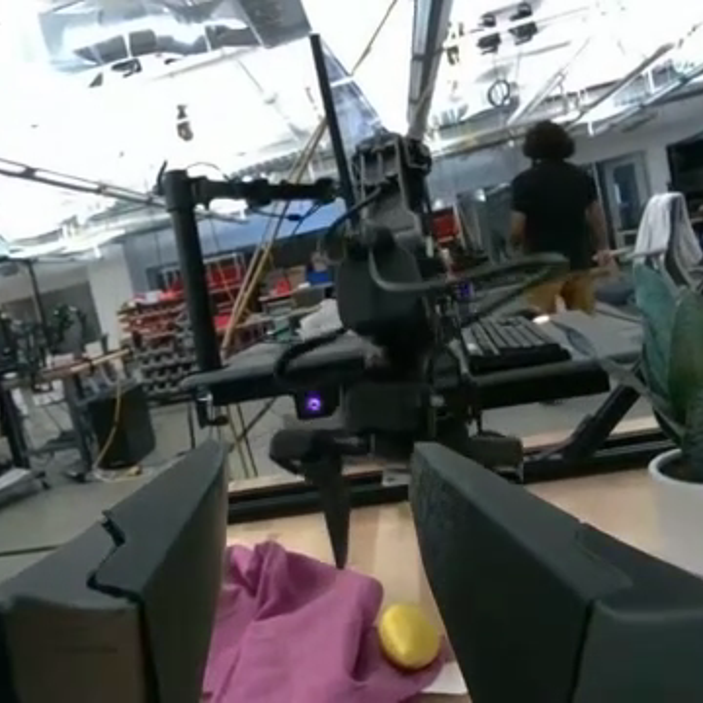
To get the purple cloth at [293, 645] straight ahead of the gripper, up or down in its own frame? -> down
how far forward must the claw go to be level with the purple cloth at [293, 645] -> 27 cm
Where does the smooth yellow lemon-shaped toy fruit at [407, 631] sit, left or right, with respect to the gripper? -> right
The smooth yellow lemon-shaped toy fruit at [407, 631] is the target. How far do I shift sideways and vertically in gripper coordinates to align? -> right 8 cm / down 26 cm
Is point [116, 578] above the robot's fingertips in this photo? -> no
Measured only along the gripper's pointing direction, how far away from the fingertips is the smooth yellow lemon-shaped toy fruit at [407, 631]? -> 23 cm
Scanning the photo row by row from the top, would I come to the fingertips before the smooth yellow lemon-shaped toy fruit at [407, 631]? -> yes
